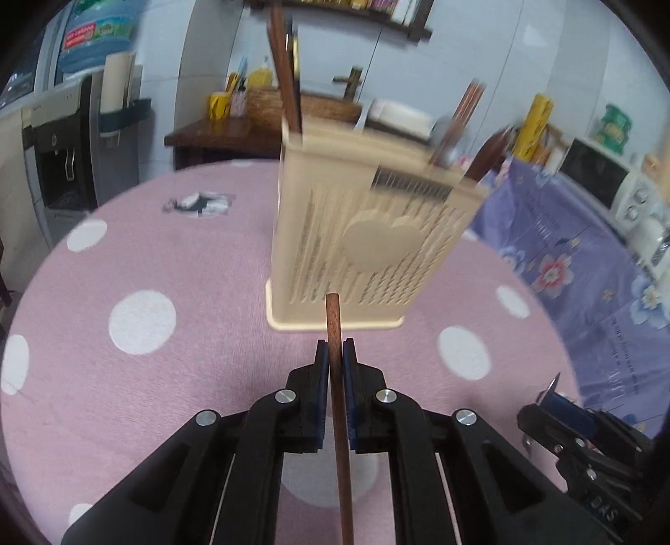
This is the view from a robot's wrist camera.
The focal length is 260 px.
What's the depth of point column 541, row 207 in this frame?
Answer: 69.2 cm
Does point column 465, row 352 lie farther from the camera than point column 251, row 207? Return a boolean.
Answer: false
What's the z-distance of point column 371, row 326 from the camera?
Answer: 23.7 cm
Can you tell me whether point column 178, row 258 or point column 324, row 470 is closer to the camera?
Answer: point column 324, row 470
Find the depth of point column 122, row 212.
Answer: 26.5 cm
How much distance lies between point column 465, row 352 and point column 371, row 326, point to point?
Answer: 11.3 cm
